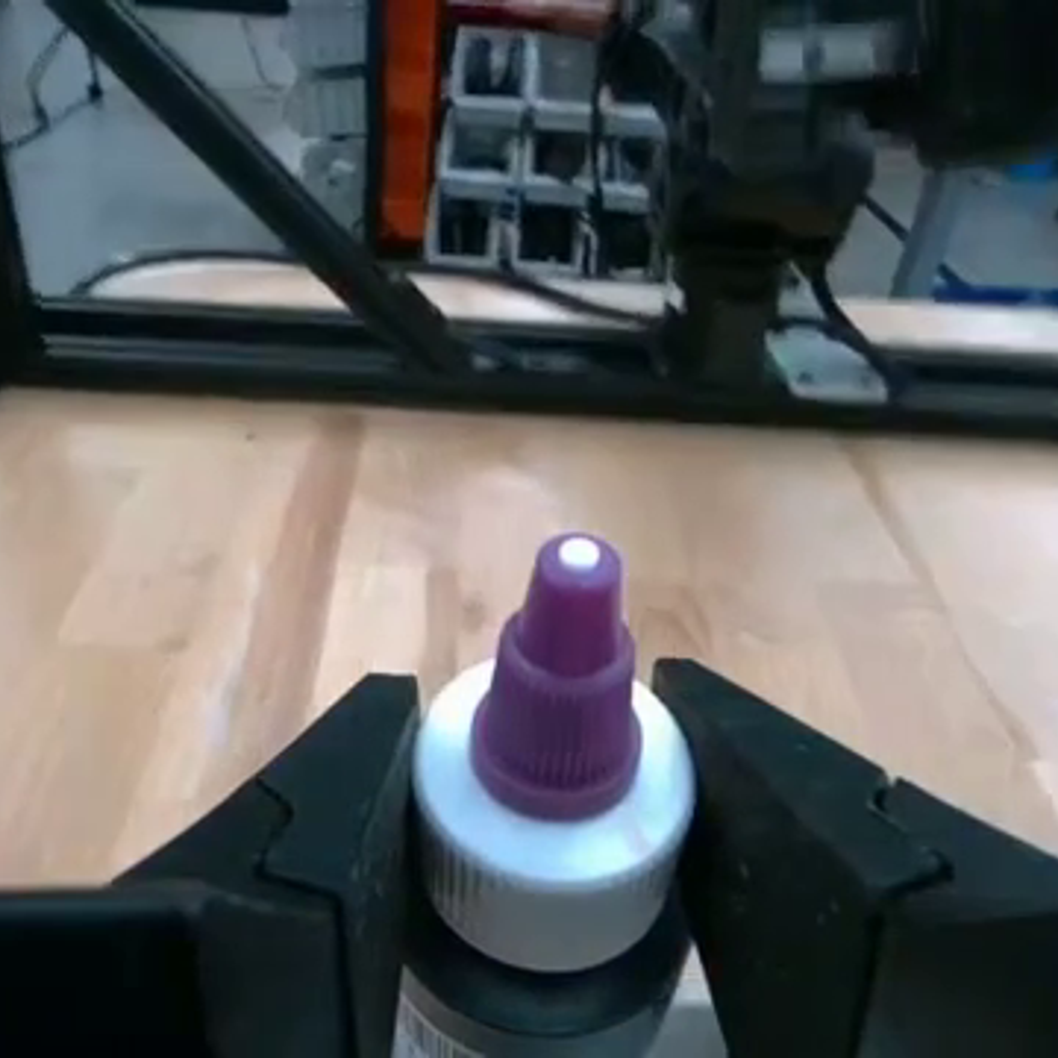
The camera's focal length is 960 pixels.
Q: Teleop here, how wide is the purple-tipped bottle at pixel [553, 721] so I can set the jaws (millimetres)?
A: Probably around 12 mm.
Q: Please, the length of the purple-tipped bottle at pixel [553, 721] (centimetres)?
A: 2.4 cm end to end.
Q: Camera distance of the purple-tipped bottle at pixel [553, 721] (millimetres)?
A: Roughly 79 mm from the viewpoint.
